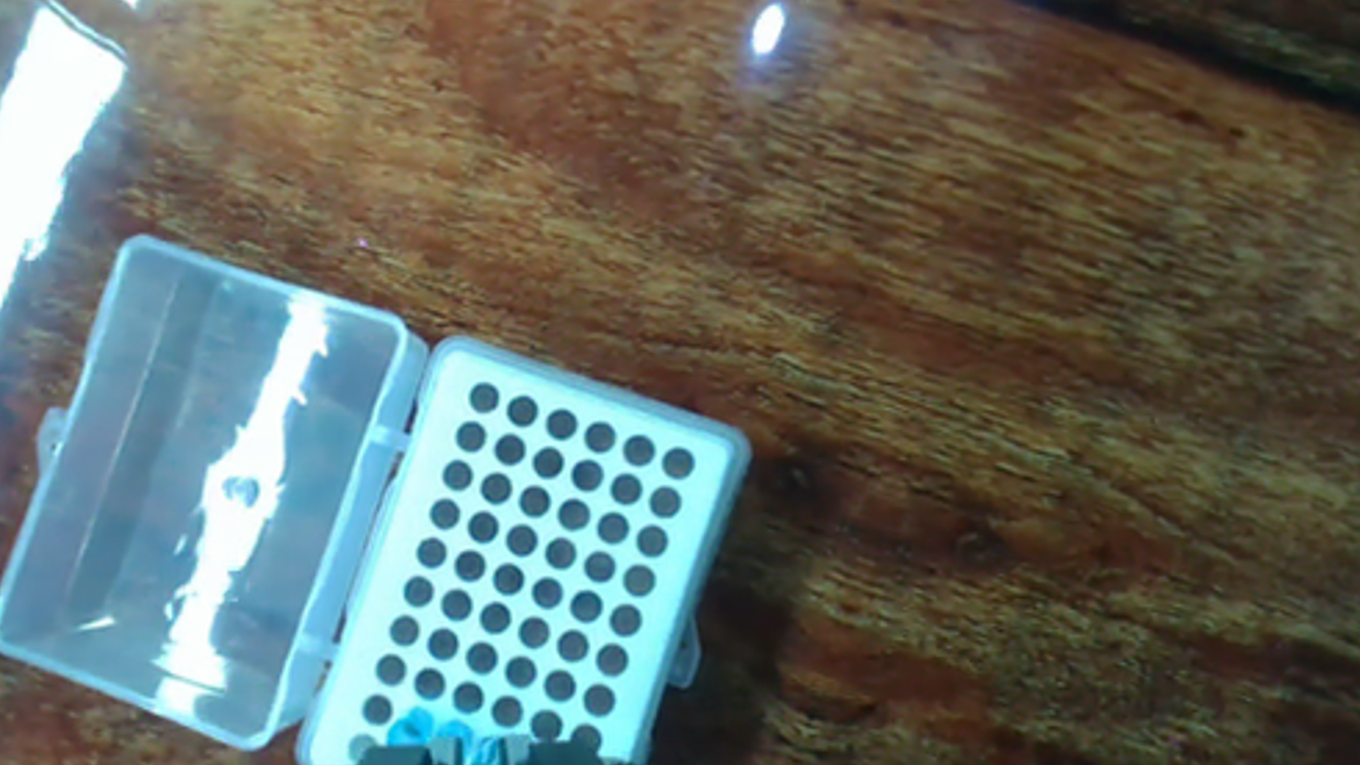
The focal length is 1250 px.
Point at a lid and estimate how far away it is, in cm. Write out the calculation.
Location: (189, 550)
Opposite edges: (136, 702), (282, 283)
Apparent span = √((282 − 136)² + (702 − 283)²) = 444 px
Actual span ≈ 13.2 cm
Distance = focal length × actual span / apparent span = 1250 × 13.2 / 444 = 37.2 cm
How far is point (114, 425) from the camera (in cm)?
37.8
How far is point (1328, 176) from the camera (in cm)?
36.7
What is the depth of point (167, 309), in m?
0.379
